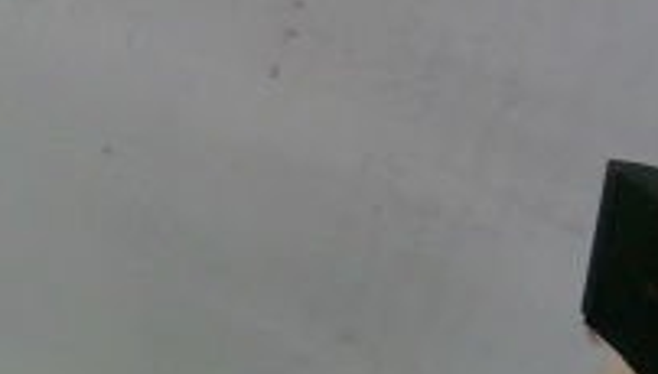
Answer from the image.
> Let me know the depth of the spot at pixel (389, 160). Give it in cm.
approximately 21.8cm
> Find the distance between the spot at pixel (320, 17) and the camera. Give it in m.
approximately 0.214m
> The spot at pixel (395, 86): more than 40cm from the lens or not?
no
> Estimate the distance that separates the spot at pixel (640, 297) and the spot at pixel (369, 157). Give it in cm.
approximately 13.0cm
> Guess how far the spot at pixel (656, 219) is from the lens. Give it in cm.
approximately 8.9cm
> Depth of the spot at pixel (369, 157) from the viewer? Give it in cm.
approximately 21.9cm
